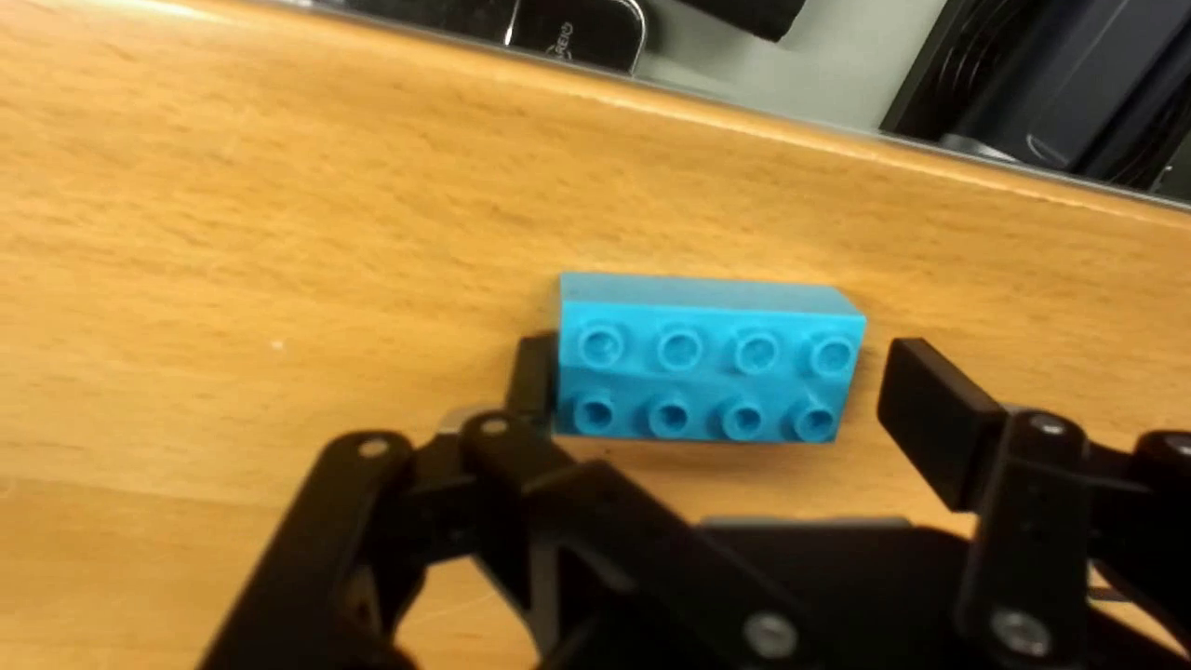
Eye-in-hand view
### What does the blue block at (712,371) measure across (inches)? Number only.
1.5

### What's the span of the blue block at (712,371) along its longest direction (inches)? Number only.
2.6

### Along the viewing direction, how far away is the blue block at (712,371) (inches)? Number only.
6.1

